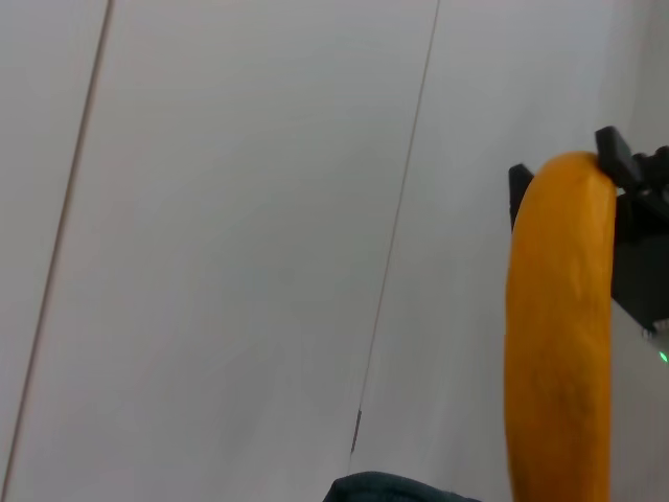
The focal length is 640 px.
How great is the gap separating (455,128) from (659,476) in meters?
1.116

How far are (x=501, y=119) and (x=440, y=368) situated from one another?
1.134 feet

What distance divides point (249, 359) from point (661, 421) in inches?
50.85

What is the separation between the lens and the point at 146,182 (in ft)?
1.286

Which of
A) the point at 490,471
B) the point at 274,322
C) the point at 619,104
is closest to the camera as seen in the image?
the point at 274,322

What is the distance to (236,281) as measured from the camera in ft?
1.551

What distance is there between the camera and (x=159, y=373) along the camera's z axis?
424 millimetres

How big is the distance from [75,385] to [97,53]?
0.616 ft

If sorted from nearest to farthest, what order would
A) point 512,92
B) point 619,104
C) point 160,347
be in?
point 160,347, point 512,92, point 619,104

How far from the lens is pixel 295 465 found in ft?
1.883

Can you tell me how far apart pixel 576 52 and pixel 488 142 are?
402 millimetres

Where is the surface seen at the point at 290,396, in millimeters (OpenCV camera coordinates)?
(-32, 124, 551)

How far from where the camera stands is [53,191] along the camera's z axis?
0.342m

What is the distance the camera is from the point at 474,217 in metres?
0.840

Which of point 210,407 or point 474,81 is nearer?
point 210,407

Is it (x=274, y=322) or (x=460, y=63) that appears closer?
(x=274, y=322)

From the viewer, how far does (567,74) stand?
1.086 metres

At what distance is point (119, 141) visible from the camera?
372 mm

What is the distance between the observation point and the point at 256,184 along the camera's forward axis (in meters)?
0.475

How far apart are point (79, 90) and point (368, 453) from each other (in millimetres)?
490

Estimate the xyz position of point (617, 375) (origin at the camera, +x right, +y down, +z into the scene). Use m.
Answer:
(0.685, 0.289, 1.522)

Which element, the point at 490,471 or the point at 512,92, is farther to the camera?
the point at 490,471

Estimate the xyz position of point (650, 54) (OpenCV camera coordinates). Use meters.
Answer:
(0.797, -0.492, 1.586)
